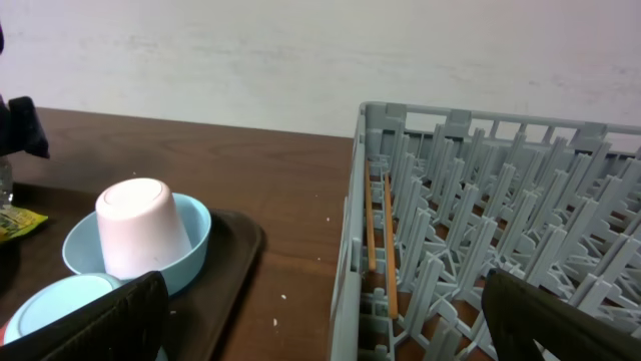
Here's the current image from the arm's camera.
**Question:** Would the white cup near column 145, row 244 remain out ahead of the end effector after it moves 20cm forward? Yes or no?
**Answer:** no

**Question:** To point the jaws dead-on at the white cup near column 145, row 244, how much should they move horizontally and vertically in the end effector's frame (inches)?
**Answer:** 5.4in left and 3.2in down

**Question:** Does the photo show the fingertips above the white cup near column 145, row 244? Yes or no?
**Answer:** no

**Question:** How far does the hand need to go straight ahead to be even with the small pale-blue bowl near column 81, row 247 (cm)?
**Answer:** 15.4cm

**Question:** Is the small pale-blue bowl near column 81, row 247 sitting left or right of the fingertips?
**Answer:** left

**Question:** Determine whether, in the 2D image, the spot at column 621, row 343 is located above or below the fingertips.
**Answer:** below

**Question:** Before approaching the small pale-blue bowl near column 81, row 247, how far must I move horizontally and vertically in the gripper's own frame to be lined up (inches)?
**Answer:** 8.0in left and 3.8in down

